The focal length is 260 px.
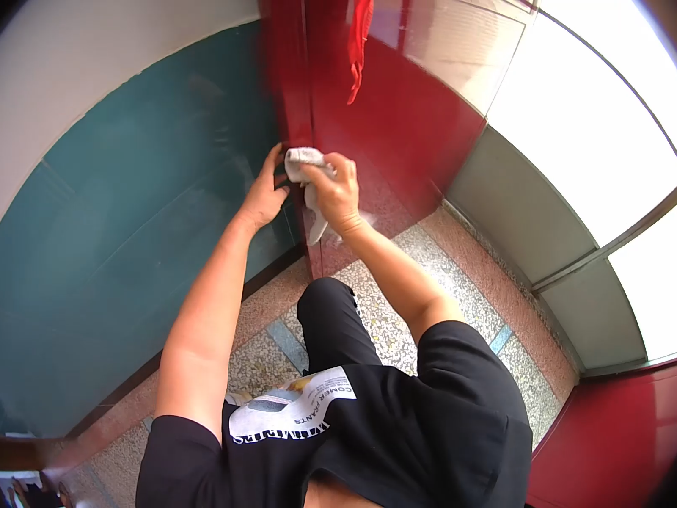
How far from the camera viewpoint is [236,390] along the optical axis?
2.710ft

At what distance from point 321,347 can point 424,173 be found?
863mm

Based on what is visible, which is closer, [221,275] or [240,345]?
[221,275]

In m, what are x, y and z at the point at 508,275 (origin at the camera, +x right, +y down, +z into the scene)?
(0.776, 0.090, 1.003)

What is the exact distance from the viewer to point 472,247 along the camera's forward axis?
1059 mm

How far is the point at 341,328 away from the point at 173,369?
1.131ft

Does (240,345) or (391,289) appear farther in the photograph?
(240,345)

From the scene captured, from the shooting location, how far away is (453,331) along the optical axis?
277 millimetres

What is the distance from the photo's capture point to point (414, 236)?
3.559 ft

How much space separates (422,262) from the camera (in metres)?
1.037

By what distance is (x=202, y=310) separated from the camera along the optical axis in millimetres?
266

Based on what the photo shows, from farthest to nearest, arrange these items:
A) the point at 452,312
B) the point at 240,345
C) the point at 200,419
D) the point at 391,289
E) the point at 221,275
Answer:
the point at 240,345
the point at 391,289
the point at 452,312
the point at 221,275
the point at 200,419

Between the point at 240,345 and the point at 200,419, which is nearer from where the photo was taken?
the point at 200,419

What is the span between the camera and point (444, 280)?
3.284 ft

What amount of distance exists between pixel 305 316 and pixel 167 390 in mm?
372

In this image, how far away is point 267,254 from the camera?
1.016 m

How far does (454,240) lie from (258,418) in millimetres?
1054

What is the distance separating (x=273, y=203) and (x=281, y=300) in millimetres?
668

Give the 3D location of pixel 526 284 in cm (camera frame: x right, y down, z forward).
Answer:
(88.9, 13.4, 98.2)

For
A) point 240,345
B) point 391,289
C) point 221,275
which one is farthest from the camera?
point 240,345

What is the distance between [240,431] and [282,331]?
2.374ft

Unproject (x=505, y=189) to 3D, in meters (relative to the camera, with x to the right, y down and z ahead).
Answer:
(0.641, -0.252, 0.826)

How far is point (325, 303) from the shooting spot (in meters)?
0.530
